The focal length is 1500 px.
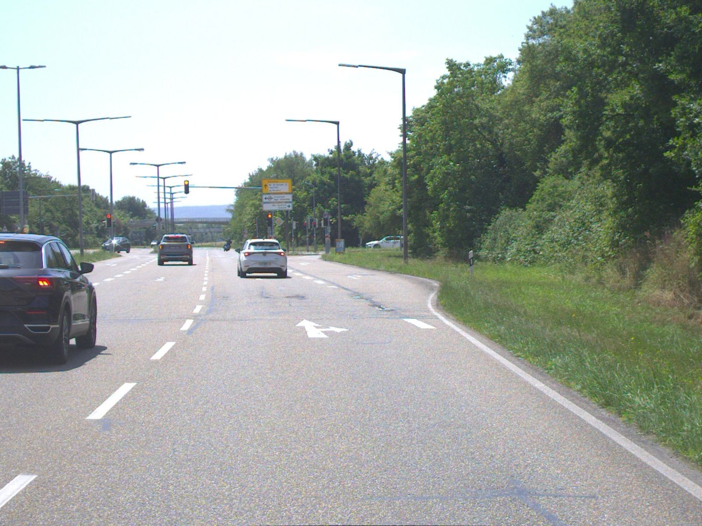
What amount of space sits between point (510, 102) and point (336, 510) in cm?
6882

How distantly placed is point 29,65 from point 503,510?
193ft

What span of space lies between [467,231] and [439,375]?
62156 millimetres

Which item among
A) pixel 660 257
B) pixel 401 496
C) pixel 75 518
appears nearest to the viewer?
pixel 75 518

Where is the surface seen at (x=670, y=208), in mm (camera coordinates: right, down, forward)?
(8754, -1480, 41129)

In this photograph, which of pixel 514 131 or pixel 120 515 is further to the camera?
pixel 514 131

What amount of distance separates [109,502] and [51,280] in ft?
27.4

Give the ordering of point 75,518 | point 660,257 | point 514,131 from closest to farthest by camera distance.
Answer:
point 75,518 < point 660,257 < point 514,131

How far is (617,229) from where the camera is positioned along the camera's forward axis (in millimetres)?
45542

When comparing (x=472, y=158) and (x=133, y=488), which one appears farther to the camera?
(x=472, y=158)

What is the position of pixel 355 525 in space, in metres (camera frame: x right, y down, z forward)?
(0.02, 1.35, 7.80)

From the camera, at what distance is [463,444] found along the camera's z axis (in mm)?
10792

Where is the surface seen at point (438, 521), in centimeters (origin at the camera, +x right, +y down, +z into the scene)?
(46, 136, 795)

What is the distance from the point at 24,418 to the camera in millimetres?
12373

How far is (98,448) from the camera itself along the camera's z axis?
10.7m

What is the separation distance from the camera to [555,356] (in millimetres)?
17355

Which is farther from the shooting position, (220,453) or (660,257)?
(660,257)

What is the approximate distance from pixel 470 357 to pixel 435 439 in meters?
7.35

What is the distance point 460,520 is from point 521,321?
1401 centimetres

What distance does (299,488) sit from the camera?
29.6 ft

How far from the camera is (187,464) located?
32.5ft

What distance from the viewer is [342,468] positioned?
382 inches

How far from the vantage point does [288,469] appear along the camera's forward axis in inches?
379
